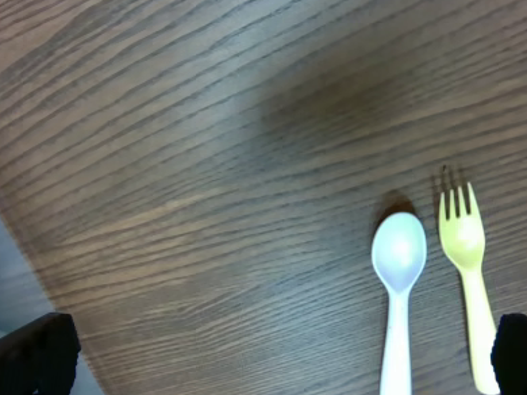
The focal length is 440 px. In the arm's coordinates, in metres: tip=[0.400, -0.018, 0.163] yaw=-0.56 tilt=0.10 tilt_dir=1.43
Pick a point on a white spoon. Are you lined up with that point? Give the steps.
White spoon: pixel (400, 238)
Spot straight below the gripper: (291, 141)
Error right in the picture ≈ 0.065 m
Error up in the picture ≈ -0.055 m
Picture right, in the arm's axes = (cos(yaw), sin(yaw)) = (cos(-0.56), sin(-0.56)) = (0.847, -0.531)
Picture up, in the arm's axes = (-sin(yaw), cos(yaw)) = (0.531, 0.847)
Move = error right × picture right + error up × picture up = 0.065 × (0.847, -0.531) + (-0.055) × (0.531, 0.847) = (0.026, -0.081) m
New position = tip + move = (0.400, -0.018) + (0.026, -0.081) = (0.426, -0.099) m
Length of the move = √(0.026² + (-0.081)²) = 0.085 m
Lined up (within 0.02 m)? 0.085 ≥ 0.02, so no
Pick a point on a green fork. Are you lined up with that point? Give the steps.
Green fork: pixel (461, 227)
Spot straight below the gripper: (291, 141)
Error right in the picture ≈ 0.100 m
Error up in the picture ≈ -0.048 m
Picture right, in the arm's axes = (cos(yaw), sin(yaw)) = (cos(-0.56), sin(-0.56)) = (0.847, -0.531)
Picture up, in the arm's axes = (-sin(yaw), cos(yaw)) = (0.531, 0.847)
Move = error right × picture right + error up × picture up = 0.100 × (0.847, -0.531) + (-0.048) × (0.531, 0.847) = (0.059, -0.094) m
New position = tip + move = (0.400, -0.018) + (0.059, -0.094) = (0.459, -0.112) m
Length of the move = √(0.059² + (-0.094)²) = 0.111 m
Lined up (within 0.02 m)? 0.111 ≥ 0.02, so no
